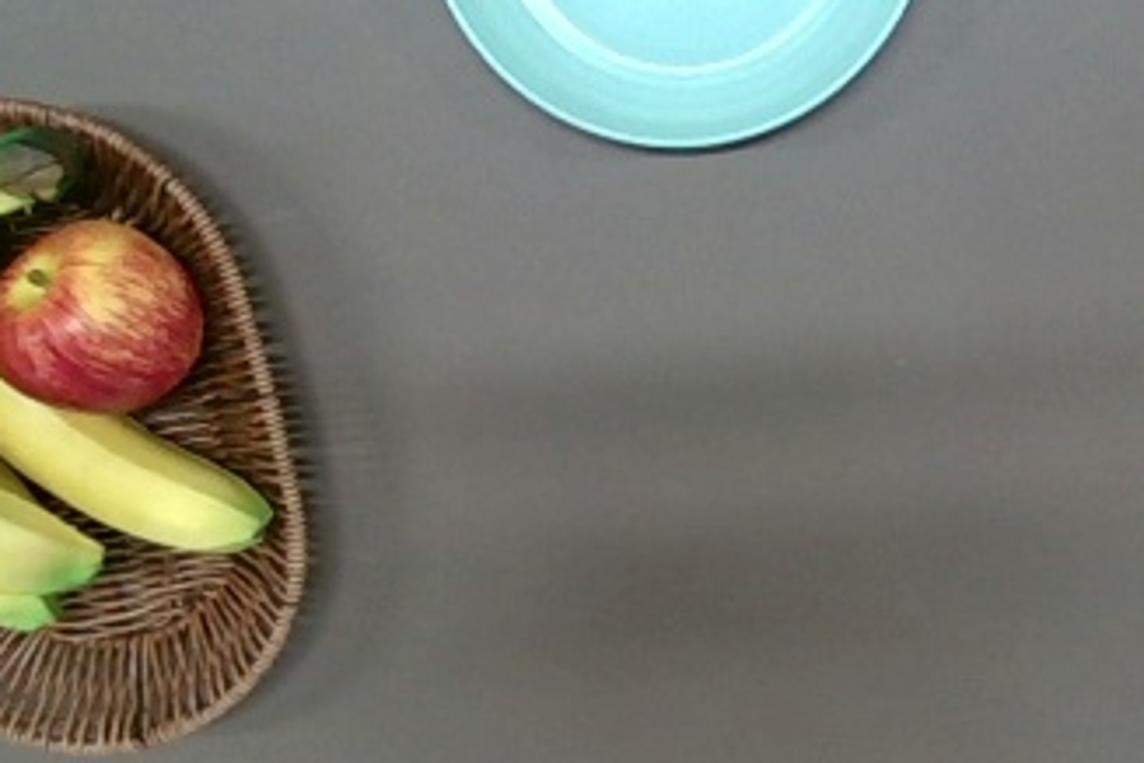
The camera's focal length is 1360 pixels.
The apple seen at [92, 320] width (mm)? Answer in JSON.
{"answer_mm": 74}
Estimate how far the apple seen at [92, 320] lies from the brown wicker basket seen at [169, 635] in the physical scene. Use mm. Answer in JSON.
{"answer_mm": 154}
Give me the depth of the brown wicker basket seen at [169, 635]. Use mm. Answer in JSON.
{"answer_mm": 583}
